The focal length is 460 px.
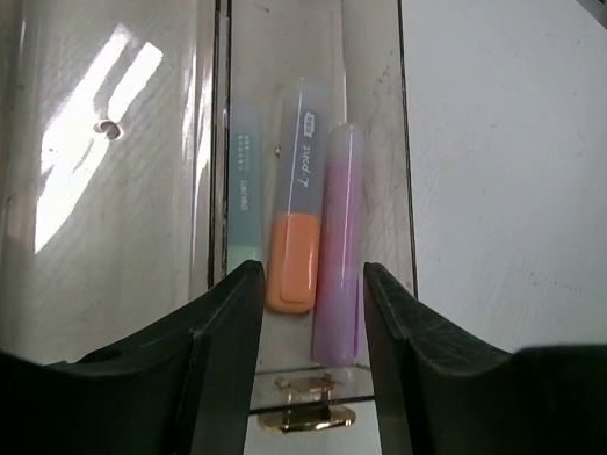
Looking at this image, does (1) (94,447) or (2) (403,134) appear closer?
(1) (94,447)

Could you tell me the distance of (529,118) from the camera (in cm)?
29.8

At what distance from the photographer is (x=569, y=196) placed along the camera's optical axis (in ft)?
0.98

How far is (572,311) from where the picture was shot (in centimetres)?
28.6

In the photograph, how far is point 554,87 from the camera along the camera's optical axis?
311 mm

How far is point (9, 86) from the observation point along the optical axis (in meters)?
0.19

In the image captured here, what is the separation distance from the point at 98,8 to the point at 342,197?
0.473ft

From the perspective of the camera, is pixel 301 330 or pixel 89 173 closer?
pixel 89 173

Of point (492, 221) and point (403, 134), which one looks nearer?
point (403, 134)

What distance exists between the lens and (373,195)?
213 mm

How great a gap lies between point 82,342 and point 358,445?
0.14 m

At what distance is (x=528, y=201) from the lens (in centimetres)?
28.7

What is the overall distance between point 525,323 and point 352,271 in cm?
13.2

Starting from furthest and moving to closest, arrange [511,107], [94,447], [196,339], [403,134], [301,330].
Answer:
[511,107]
[301,330]
[403,134]
[196,339]
[94,447]

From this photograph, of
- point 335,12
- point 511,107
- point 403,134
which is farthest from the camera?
point 511,107

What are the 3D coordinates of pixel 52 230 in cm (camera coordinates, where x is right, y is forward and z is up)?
(-10.5, 19.5, -0.1)

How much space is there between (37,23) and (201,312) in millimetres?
177

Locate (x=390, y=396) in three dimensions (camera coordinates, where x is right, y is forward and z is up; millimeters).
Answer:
(16, 83, -31)

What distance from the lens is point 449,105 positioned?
0.909 ft

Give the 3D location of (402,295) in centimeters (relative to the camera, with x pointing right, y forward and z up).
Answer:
(2.4, 10.9, -1.6)

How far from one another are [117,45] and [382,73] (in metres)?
0.12

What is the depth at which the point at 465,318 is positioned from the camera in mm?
258

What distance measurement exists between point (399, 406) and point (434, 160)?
0.21 metres
